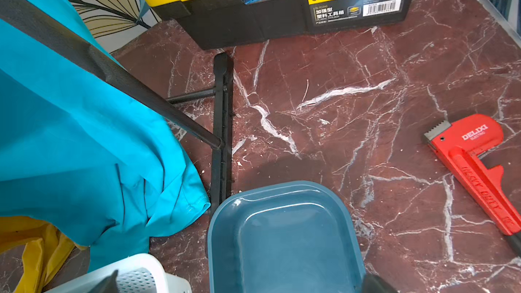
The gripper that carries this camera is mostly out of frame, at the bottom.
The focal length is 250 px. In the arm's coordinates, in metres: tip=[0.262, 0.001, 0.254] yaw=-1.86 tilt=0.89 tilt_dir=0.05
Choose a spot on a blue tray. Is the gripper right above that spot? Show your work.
Blue tray: pixel (293, 254)
Where the gripper would land: (313, 259)
Error right in the image: about -0.025 m
Error up in the image: about 0.005 m
Image right, in the arm's axes = (cos(yaw), sin(yaw)) = (cos(-1.86), sin(-1.86)) = (-0.285, -0.958)
Image up, in the arm's axes = (-sin(yaw), cos(yaw)) = (0.958, -0.285)
Move = error right * image right + error up * image up = -0.025 * (-0.285, -0.958) + 0.005 * (0.958, -0.285) = (0.012, 0.023) m
Target = tip + move = (0.262, 0.001) + (0.012, 0.023) = (0.274, 0.024) m
Distance to move = sqrt(0.012^2 + 0.023^2) = 0.026 m
Lined up (within 0.02 m)? 0.026 >= 0.02, so no
